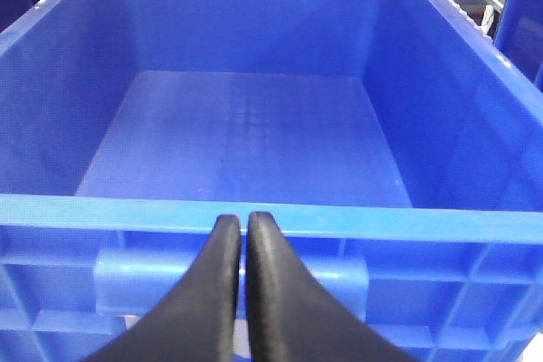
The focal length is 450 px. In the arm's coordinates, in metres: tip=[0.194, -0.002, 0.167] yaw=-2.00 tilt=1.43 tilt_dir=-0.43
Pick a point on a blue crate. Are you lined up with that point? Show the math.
Blue crate: at (74, 210)
Spot straight below the gripper: below the picture
Offset right in the picture ≈ -0.065 m
Offset up in the picture ≈ 0.046 m
Picture right, in the arm's axes = (cos(yaw), sin(yaw)) = (cos(-2.00), sin(-2.00)) = (-0.416, -0.909)
Picture up, in the arm's axes = (-sin(yaw), cos(yaw)) = (0.909, -0.416)
Move = offset right · picture right + offset up · picture up = -0.065 · (-0.416, -0.909) + 0.046 · (0.909, -0.416) = (0.069, 0.040) m
New position = tip + move = (0.194, -0.002) + (0.069, 0.040) = (0.263, 0.038) m
Length of the move = √(0.069² + 0.040²) = 0.080 m
Lined up (within 0.02 m)? 0.080 ≥ 0.02, so no
